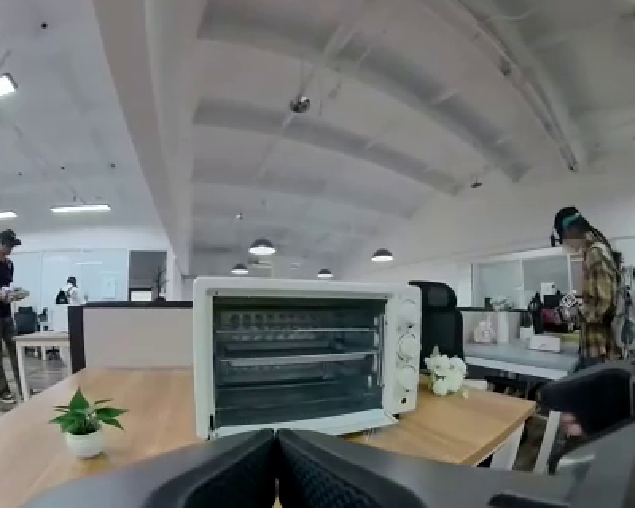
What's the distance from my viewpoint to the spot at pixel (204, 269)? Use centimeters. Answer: around 520.4 cm
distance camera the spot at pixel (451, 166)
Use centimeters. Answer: around 423.8 cm
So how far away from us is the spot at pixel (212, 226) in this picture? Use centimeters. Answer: around 548.8 cm
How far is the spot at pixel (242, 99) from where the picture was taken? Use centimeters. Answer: around 276.8 cm
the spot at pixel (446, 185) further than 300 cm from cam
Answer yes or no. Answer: yes
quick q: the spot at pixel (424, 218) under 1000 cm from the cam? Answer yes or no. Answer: yes
